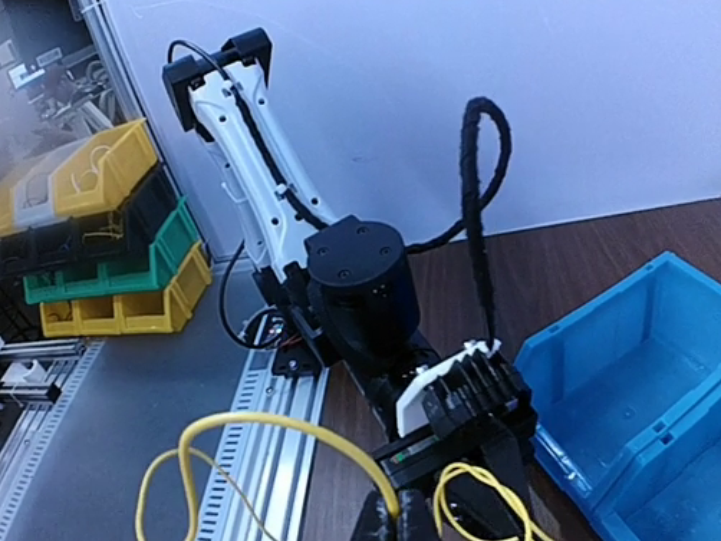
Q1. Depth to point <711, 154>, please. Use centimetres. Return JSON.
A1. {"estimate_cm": 67.6}

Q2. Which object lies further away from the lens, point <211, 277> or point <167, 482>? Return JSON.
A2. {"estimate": "point <211, 277>"}

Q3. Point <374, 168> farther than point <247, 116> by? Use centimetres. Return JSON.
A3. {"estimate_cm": 39.7}

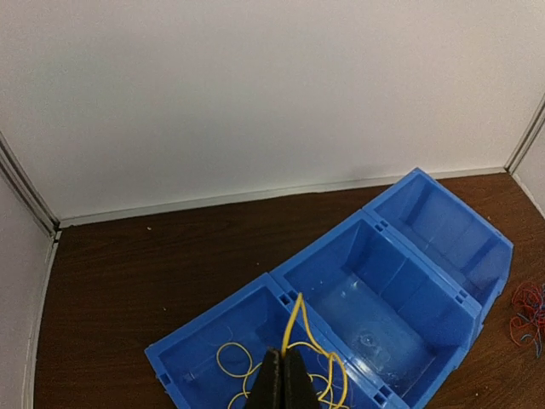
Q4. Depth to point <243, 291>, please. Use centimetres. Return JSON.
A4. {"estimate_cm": 28.1}

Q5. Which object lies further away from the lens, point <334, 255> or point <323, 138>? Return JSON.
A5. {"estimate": "point <323, 138>"}

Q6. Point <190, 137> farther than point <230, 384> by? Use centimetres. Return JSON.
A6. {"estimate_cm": 12.5}

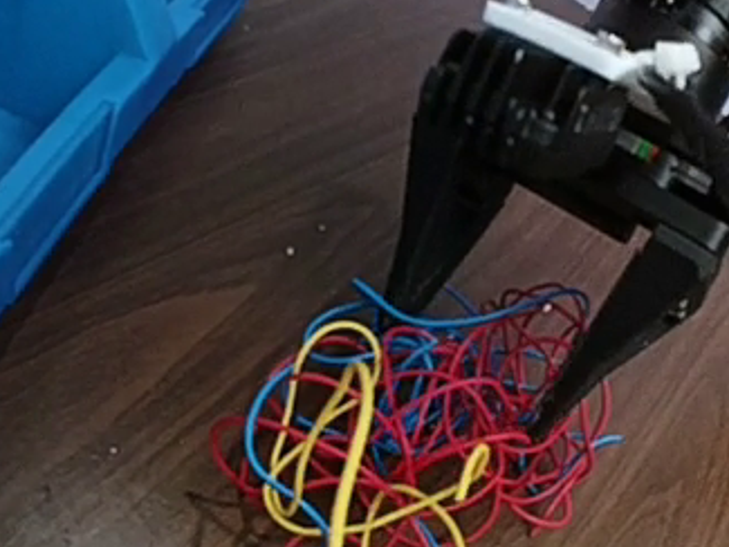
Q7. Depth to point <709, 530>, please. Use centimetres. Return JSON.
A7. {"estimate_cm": 29.4}

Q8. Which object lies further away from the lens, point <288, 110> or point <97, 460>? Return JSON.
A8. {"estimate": "point <288, 110>"}

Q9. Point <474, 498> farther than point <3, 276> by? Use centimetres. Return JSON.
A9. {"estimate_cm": 5.5}

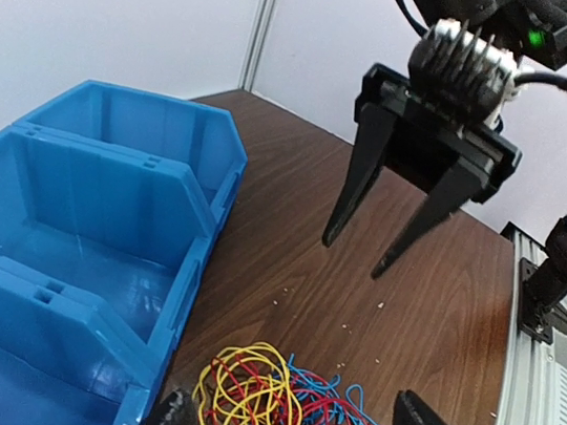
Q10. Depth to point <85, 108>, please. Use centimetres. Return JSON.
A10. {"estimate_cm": 39.6}

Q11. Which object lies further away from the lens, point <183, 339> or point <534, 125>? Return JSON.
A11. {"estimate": "point <534, 125>"}

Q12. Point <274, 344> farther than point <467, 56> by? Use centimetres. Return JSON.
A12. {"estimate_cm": 20.9}

